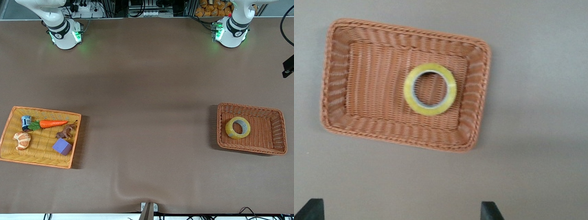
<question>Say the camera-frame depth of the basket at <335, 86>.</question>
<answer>~57.5 cm.</answer>
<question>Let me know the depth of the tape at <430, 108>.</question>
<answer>~58.0 cm.</answer>
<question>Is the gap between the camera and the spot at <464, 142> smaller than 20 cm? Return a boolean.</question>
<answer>False</answer>
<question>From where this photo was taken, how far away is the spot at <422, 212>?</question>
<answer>~65.7 cm.</answer>
